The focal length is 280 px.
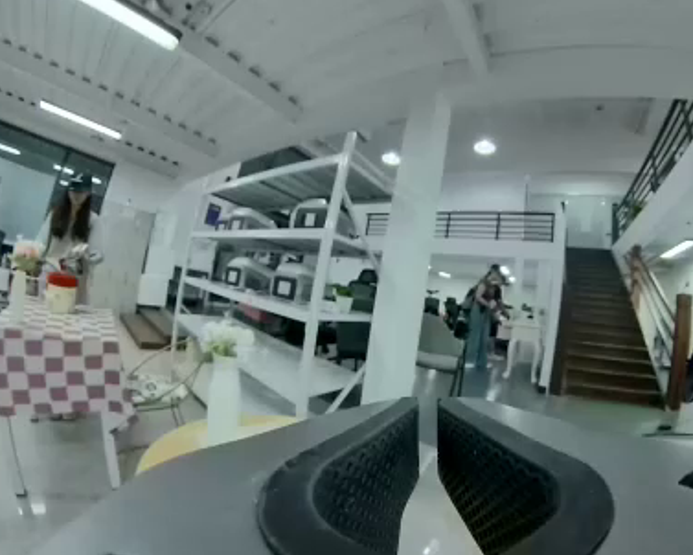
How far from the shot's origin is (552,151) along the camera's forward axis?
16.936 feet

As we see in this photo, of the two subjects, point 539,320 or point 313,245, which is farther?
point 539,320

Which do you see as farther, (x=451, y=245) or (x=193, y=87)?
(x=451, y=245)

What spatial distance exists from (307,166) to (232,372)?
4.152ft

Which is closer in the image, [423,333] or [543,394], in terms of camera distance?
[423,333]

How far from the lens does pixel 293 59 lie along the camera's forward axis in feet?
6.489

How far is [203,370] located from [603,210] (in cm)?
855.4

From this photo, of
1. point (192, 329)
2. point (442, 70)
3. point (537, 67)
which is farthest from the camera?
point (192, 329)

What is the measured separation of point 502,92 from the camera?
4.720 feet

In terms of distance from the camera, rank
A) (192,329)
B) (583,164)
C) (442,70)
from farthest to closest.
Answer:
(583,164) → (192,329) → (442,70)

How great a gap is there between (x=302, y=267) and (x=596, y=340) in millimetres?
3903

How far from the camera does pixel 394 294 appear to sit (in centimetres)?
163.5

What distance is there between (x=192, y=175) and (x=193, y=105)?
202.3cm

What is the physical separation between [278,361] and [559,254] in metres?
3.055

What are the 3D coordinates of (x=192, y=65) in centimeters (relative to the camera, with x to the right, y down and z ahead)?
(-156.7, -192.2, 219.0)

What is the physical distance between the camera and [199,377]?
244.8 centimetres

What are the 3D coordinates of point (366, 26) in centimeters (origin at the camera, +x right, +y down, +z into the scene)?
(3.6, -169.6, 150.5)

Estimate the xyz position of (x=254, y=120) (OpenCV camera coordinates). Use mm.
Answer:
(-1143, -1793, 3039)

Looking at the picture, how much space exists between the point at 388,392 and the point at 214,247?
5.152 m

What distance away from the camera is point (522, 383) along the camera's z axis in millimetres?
2867

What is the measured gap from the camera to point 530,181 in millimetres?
6140

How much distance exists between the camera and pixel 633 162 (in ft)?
12.868

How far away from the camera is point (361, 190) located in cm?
188.5
